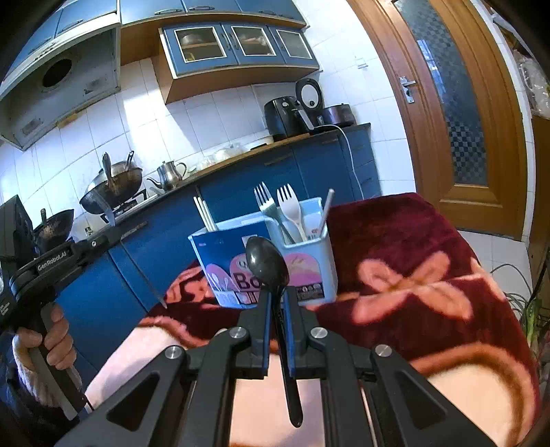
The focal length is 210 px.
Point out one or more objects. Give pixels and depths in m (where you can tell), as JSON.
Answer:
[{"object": "blanket", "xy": [430, 275], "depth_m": 0.223}, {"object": "door", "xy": [457, 113]}, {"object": "black spoon", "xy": [267, 265], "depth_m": 0.119}, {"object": "counter", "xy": [241, 162], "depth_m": 0.762}]

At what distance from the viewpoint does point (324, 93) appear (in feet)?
4.35

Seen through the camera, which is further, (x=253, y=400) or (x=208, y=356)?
(x=253, y=400)

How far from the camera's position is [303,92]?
1.24m

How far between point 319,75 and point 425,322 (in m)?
1.75

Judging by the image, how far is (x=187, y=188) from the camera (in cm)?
66.1

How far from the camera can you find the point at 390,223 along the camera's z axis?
34.9 centimetres

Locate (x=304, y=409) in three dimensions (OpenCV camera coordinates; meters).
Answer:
(0.024, 0.144, 0.134)

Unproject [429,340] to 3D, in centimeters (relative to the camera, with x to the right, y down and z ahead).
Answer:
(14.3, 9.5, 14.0)

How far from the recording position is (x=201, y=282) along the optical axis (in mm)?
403

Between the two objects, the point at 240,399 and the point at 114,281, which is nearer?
the point at 240,399

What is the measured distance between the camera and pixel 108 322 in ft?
1.73

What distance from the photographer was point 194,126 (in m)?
1.07

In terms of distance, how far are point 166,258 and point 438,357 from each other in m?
0.74

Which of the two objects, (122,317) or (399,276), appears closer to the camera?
(399,276)

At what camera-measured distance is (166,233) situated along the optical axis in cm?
63.9

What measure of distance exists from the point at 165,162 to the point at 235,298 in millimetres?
1059

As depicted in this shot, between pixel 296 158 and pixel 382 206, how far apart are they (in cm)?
59.1
